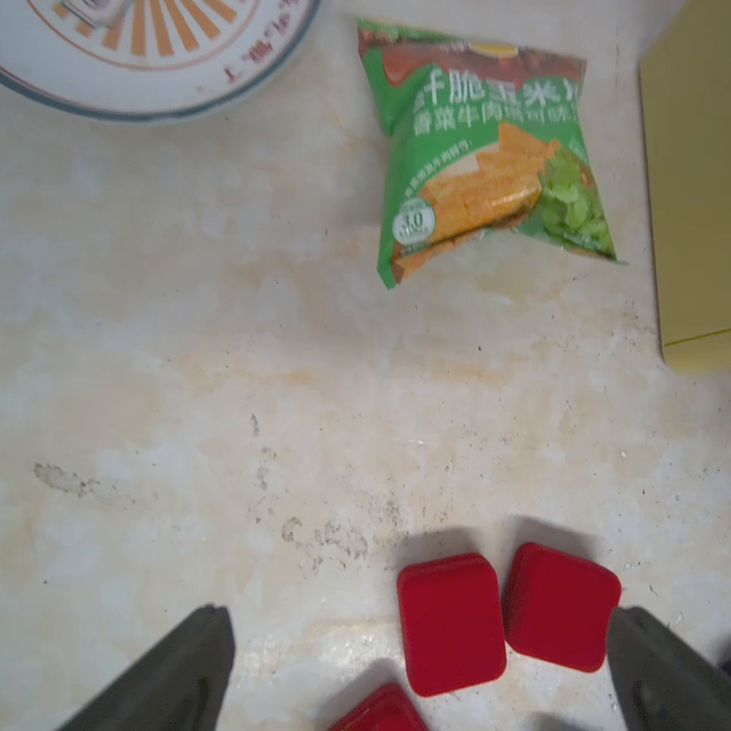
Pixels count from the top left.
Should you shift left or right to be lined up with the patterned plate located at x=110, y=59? Going by the photo, left.
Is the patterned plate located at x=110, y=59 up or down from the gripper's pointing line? For pointing at the patterned plate located at x=110, y=59, the required vertical shift in the gripper's frame is up.
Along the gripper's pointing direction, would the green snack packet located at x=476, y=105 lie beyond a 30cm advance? no
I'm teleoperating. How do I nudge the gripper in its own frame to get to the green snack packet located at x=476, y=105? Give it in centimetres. In the end effector's own frame, reaching the green snack packet located at x=476, y=105 takes a move of 3.3cm right, 11.2cm up and 16.6cm forward.
